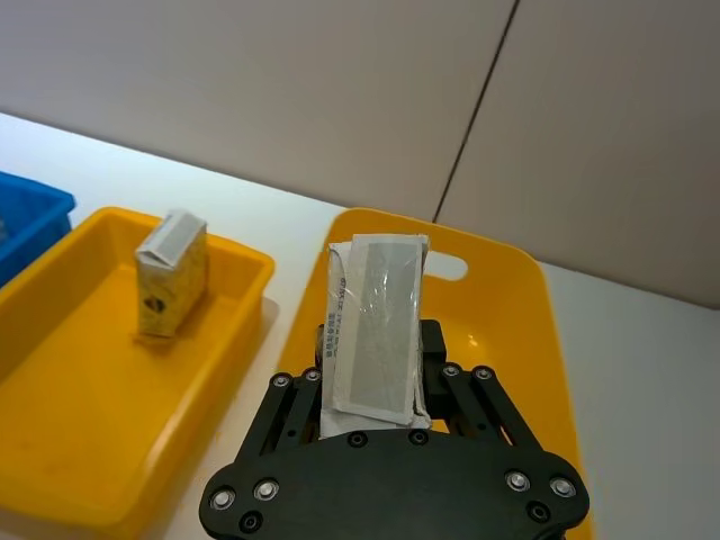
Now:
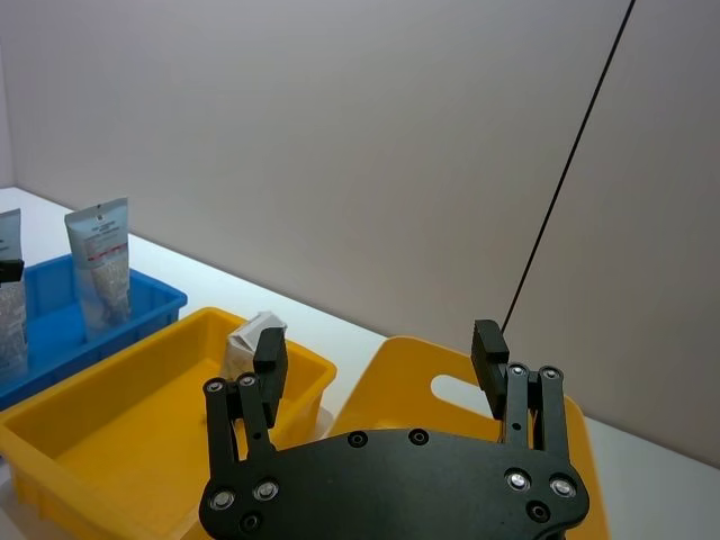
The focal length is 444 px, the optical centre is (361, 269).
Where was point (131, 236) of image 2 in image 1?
out of view
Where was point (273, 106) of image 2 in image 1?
out of view
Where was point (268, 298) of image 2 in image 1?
[185, 174]
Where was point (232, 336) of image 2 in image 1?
[140, 252]
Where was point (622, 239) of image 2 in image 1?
[588, 69]
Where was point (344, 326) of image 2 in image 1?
[277, 196]
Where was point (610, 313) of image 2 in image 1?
[566, 156]
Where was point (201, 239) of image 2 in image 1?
[79, 106]
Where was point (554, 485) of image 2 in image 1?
on the gripper
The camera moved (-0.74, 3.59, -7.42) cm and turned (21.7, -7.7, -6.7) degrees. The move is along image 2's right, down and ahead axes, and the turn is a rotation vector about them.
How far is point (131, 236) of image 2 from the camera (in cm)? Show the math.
Same point in image 1: out of view, so can't triangulate
Depth ≈ 78.0 cm
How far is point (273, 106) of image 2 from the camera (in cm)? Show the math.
Same point in image 1: out of view, so can't triangulate
Depth ≈ 61.3 cm
